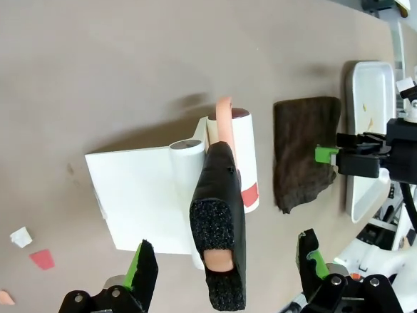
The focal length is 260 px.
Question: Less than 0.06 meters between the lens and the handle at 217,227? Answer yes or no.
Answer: No

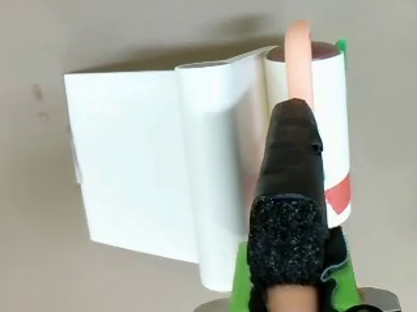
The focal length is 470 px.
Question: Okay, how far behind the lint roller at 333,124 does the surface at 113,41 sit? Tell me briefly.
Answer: By about 0.047 meters.

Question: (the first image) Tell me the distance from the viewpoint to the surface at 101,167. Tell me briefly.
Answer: Close to 0.212 meters.

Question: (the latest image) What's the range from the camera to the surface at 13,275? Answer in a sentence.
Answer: The camera is 0.280 meters from the surface at 13,275.

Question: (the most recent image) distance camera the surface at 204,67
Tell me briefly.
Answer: Roughly 0.195 meters from the viewpoint.

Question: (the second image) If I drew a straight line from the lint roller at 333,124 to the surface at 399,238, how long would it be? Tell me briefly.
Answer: Around 0.195 meters.

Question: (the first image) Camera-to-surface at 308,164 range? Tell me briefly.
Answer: About 0.391 meters from the camera.

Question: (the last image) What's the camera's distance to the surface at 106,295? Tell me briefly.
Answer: 0.302 meters, roughly.

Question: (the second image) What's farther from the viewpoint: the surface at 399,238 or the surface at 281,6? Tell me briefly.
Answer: Farther: the surface at 399,238

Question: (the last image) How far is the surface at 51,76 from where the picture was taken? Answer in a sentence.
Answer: It's about 0.258 meters away.

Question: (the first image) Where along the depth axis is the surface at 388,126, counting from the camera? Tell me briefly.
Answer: Around 0.292 meters.

